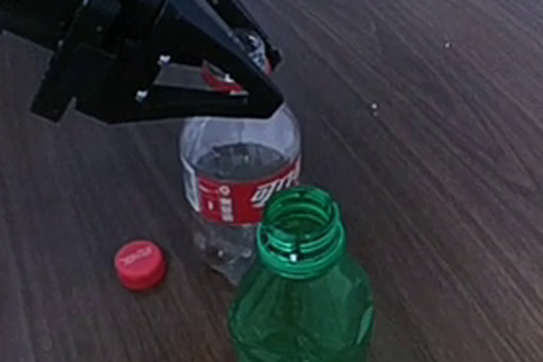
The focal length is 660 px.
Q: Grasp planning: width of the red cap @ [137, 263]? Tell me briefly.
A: Probably around 3.0 centimeters.
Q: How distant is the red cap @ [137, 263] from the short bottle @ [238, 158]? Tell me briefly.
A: ~11.7 centimeters
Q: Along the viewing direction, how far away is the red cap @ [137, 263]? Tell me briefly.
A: Maybe 39.5 centimeters.
